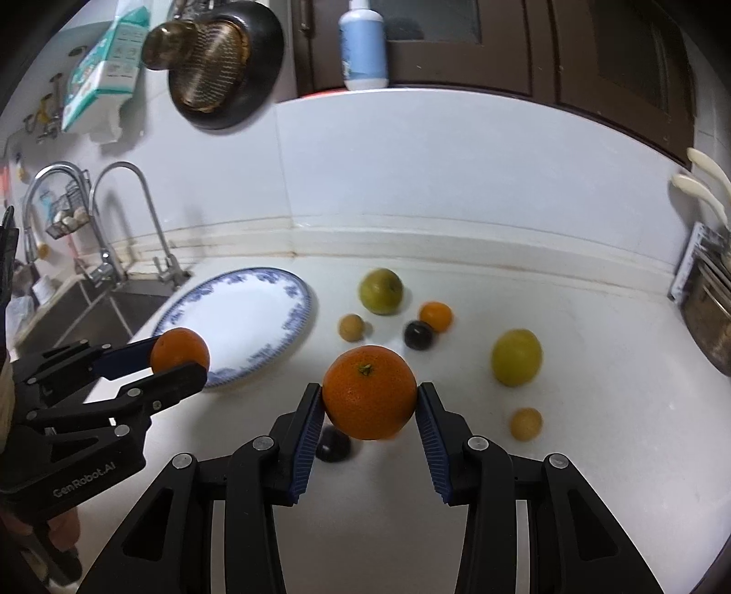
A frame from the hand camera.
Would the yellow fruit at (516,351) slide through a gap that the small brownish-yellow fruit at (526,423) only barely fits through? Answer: no
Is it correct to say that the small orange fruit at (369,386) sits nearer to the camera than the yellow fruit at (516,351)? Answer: yes
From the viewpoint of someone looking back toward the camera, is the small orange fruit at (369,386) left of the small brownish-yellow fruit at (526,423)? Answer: no
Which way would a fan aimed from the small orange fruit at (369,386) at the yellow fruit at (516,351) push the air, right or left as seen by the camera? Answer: right
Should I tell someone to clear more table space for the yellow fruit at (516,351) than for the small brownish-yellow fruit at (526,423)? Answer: yes
